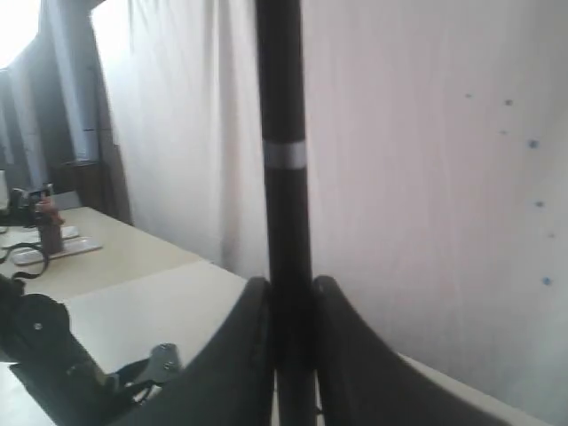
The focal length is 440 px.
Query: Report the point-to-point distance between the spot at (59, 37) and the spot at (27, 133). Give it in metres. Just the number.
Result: 0.92
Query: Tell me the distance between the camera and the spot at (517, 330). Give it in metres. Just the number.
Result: 0.65
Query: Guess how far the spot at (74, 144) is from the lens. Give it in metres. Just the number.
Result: 3.27
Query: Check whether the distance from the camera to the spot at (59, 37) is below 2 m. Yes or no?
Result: No.
